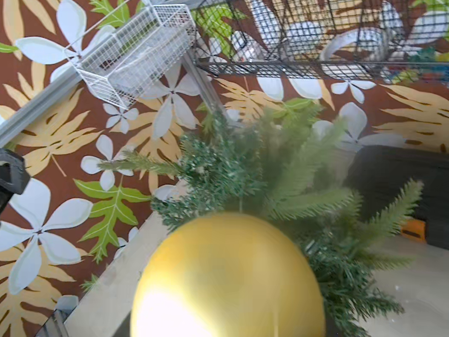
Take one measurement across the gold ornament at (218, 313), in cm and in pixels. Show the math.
Real size ≈ 5.0 cm
Edges: (131, 313), (323, 313)
Apparent size = 323 − 131 = 192 px
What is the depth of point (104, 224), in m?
0.824
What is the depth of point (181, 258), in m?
0.075
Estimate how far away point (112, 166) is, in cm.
32.2
